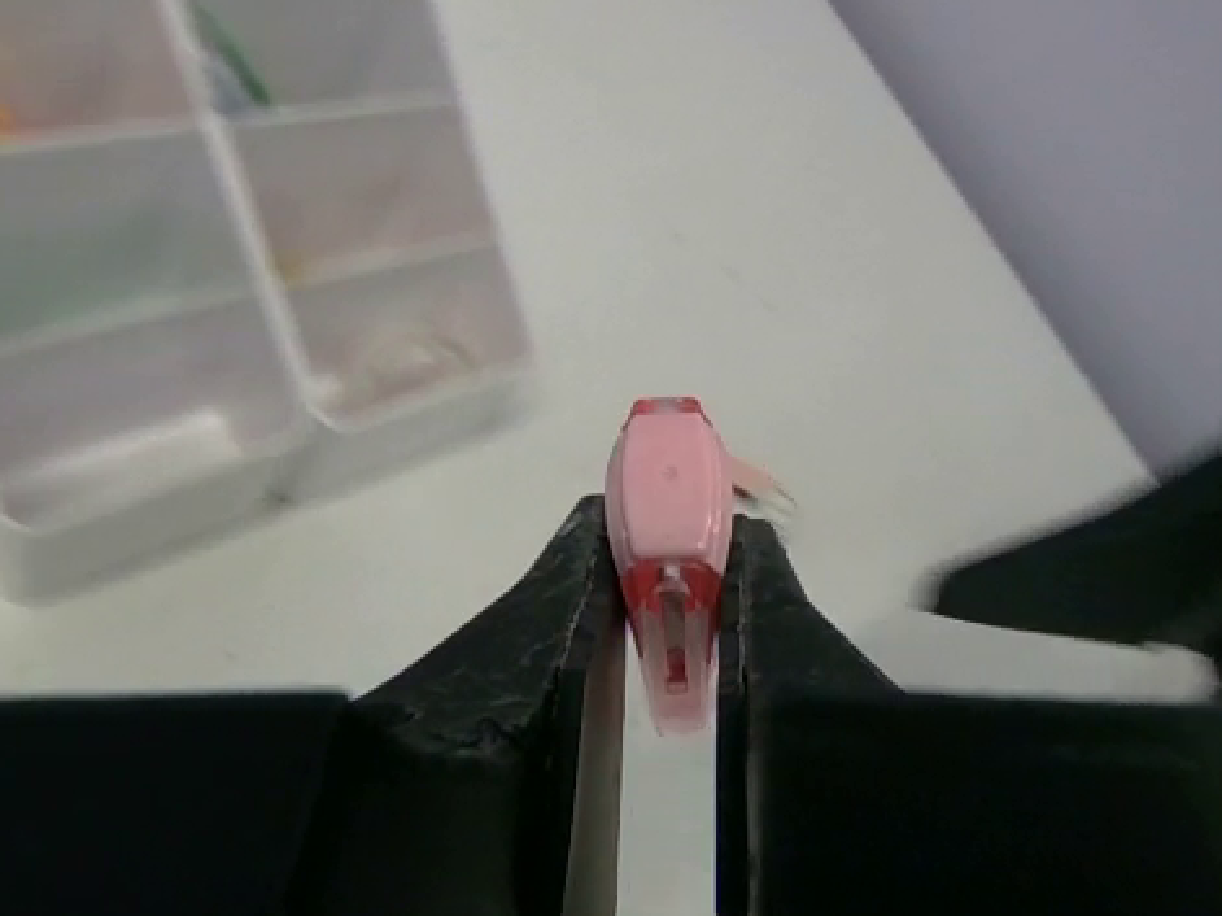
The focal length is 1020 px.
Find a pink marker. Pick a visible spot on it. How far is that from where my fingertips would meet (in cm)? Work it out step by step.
Where the fingertips would meet: pixel (679, 538), depth ≈ 14.9 cm
Pink marker: pixel (673, 468), depth ≈ 12.5 cm
Forward = object depth − fingertip depth = 12.5 − 14.9 = -2.4 cm
Right of the fingertips ≈ 0.0 cm
Down from the fingertips ≈ -1.1 cm
Distance = √(forward² + right² + down²) = √((-2.4)² + 0.0² + (-1.1)²) = 2.6 cm
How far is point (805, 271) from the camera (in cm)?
63.6
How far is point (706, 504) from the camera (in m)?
0.122
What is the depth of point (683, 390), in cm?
53.5
